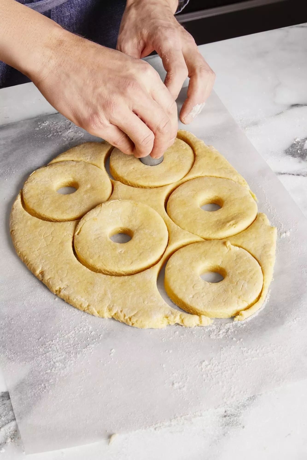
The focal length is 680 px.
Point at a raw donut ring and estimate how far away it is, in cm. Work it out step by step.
Position in the image: (213, 293)
Edges: (165, 275), (262, 283)
Size in pixels = √((262 − 165)² + (283 − 275)²) = 97 px
Real size ≈ 8.2 cm
Depth = focal length × real size ÷ size in pixels = 680 × 8.2 ÷ 97 = 57.5 cm
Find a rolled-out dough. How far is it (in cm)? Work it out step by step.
Position in the image: (140, 285)
Edges: (11, 226), (273, 259)
Size in pixels = √((273 − 11)² + (259 − 226)²) = 264 px
Real size ≈ 23.2 cm
Depth = focal length × real size ÷ size in pixels = 680 × 23.2 ÷ 264 = 59.8 cm
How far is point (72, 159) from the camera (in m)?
0.688
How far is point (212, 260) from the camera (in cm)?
58.5
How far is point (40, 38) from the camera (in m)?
0.595
